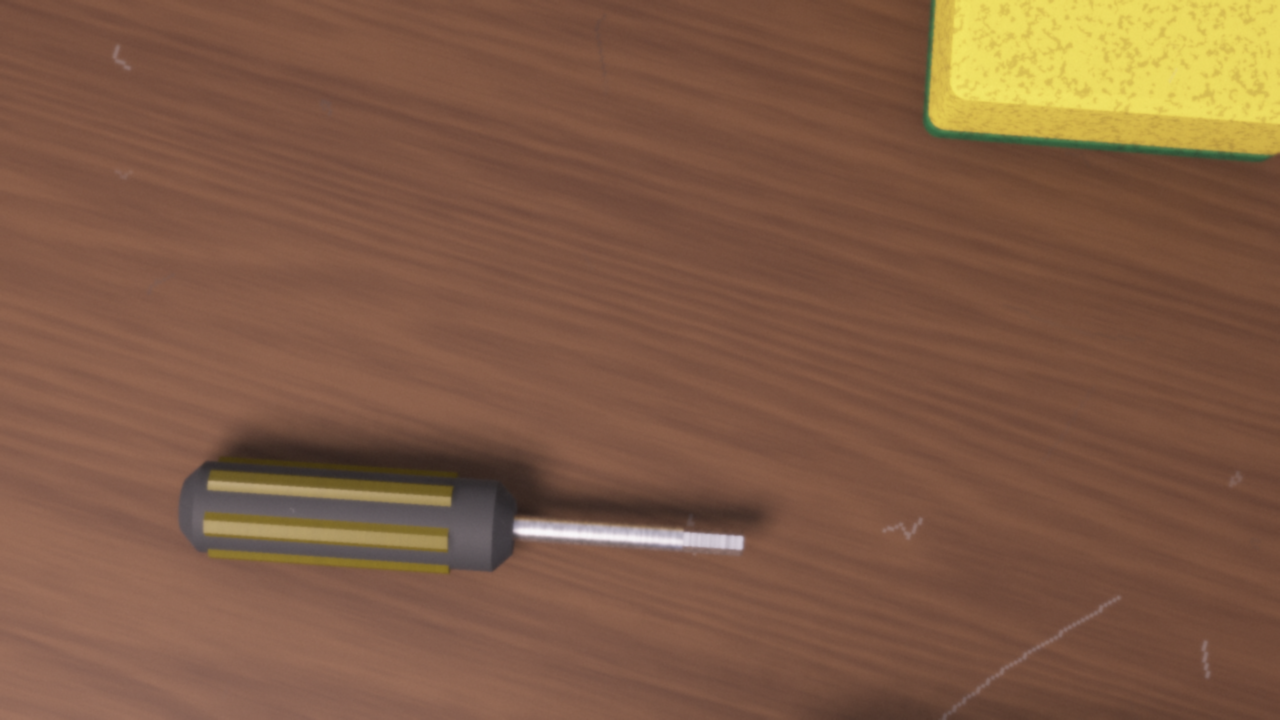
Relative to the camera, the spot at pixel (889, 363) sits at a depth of 13 inches.
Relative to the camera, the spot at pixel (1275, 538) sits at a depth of 13 inches.
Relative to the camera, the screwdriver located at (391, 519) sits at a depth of 13 inches.
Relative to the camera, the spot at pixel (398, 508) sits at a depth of 13 inches.
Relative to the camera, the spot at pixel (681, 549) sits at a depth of 13 inches.
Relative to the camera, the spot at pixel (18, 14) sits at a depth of 13 inches.
